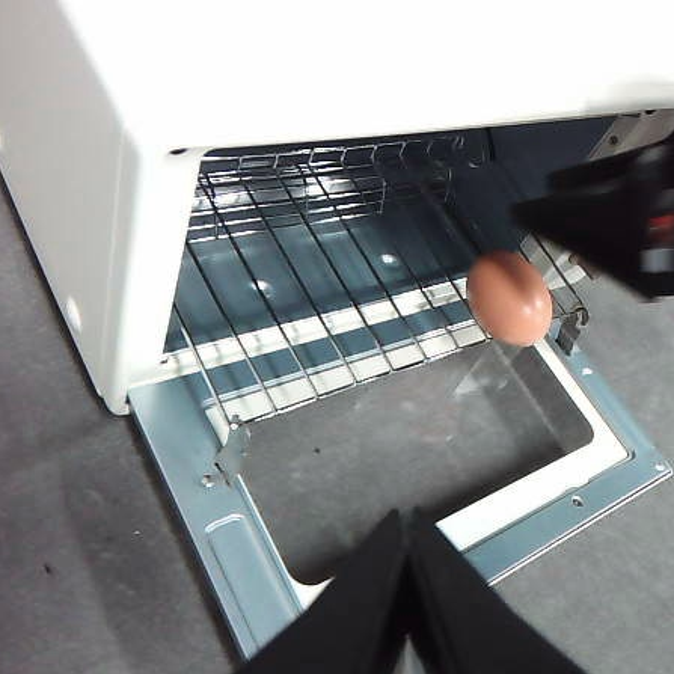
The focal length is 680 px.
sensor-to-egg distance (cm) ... 38.5
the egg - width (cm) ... 5.0
